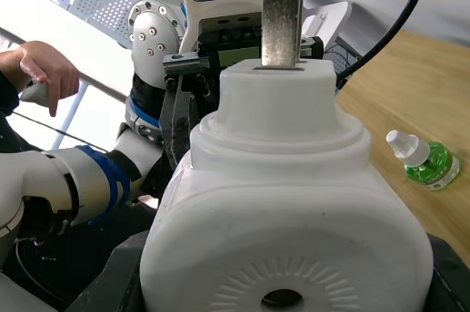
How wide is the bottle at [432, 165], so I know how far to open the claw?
4.0 cm.
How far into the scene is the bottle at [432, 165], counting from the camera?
35.3 cm.
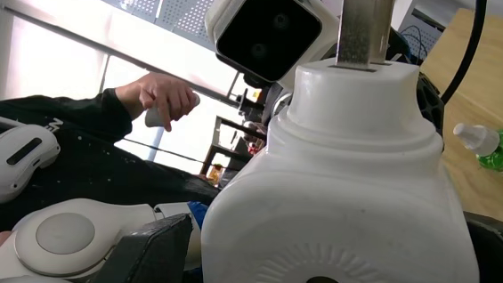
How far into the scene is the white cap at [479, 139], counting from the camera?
34.4 cm.
